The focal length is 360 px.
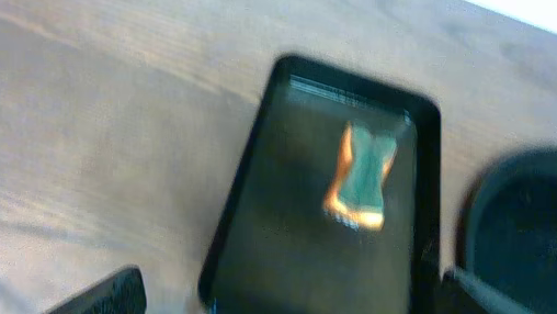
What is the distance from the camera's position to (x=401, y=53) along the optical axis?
46.7 centimetres

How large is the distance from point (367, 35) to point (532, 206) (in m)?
0.286

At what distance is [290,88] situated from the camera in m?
0.394

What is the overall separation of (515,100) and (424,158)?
8.15 inches

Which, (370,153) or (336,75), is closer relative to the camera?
(370,153)

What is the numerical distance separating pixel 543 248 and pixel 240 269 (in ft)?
1.031

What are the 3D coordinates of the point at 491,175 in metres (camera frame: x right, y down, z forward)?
(0.232, 0.020, 0.376)

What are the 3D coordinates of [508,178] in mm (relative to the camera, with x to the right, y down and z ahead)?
(261, 24, 392)

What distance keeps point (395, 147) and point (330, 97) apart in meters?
0.095

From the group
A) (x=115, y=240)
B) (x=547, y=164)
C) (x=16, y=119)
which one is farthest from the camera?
(x=547, y=164)

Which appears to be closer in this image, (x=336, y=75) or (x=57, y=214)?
(x=57, y=214)

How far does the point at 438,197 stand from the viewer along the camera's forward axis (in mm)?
329

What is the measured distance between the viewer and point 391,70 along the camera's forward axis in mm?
448

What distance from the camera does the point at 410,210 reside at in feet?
1.158

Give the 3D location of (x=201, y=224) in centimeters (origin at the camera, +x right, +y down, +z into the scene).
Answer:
(-6.7, 5.9, 31.3)

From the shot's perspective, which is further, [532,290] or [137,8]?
[137,8]

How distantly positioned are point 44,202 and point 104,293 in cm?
26.9

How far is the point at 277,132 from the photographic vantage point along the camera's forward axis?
369 mm

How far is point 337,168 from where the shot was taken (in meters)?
0.356

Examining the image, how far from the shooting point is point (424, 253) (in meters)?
0.319

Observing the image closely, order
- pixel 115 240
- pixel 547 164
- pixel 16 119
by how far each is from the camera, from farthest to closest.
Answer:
pixel 547 164 → pixel 16 119 → pixel 115 240

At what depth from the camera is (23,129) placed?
32.6cm

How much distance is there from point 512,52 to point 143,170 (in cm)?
53.4
